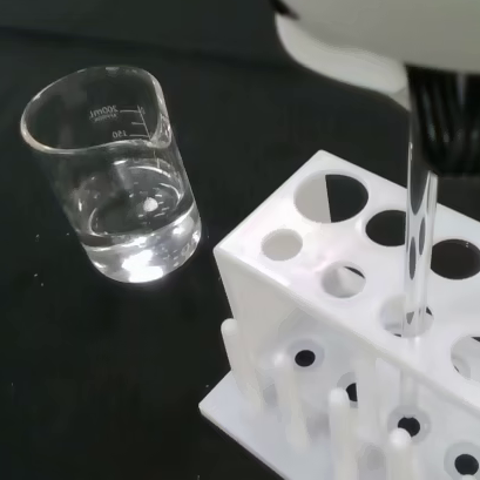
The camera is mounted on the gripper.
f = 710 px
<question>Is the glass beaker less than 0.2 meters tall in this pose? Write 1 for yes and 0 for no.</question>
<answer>1</answer>
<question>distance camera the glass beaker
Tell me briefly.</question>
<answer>The camera is separated from the glass beaker by 0.394 meters.</answer>
